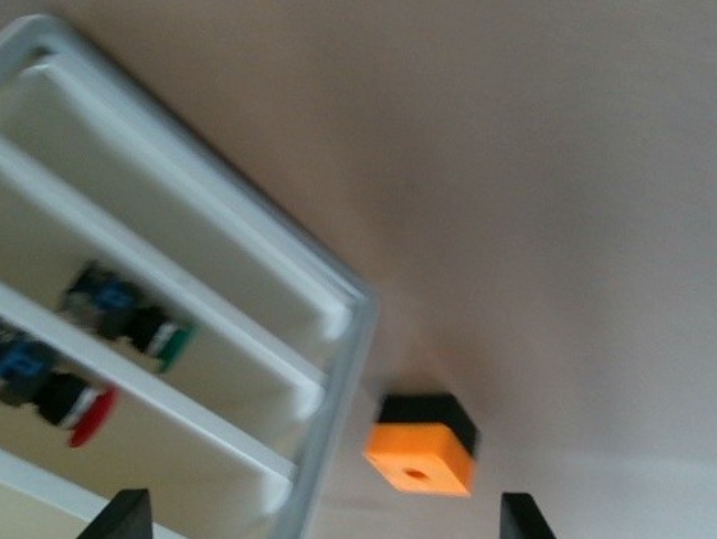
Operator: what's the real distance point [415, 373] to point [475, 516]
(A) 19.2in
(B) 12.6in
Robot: (B) 12.6in
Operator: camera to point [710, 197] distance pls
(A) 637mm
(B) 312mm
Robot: (B) 312mm
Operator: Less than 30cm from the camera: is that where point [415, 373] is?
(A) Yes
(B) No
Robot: (B) No
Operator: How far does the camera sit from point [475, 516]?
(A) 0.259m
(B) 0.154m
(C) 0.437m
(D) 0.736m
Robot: (D) 0.736m
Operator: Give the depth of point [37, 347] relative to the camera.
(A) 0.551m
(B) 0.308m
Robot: (B) 0.308m
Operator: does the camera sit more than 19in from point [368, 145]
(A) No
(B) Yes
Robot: (A) No
